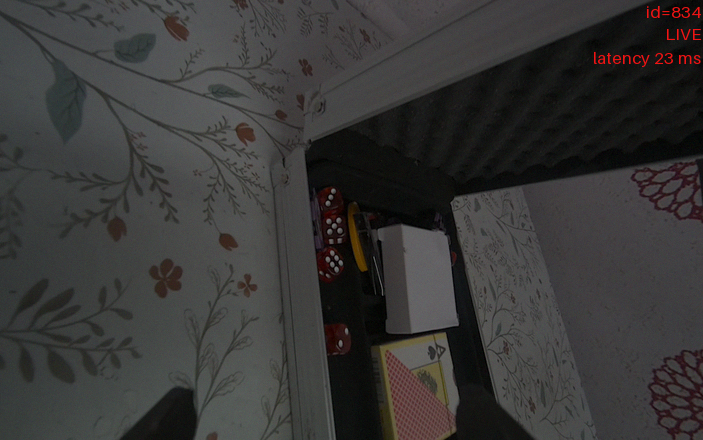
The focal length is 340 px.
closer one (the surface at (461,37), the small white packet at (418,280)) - the surface at (461,37)
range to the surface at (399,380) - 22.3 cm
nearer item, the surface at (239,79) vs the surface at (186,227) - the surface at (186,227)
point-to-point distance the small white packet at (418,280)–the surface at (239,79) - 18.3 cm
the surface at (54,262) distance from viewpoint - 13.0 cm
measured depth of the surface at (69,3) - 15.7 cm
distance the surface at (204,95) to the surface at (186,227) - 8.0 cm
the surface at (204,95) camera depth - 20.3 cm
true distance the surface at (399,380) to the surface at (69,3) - 26.8 cm
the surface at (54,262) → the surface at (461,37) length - 19.1 cm
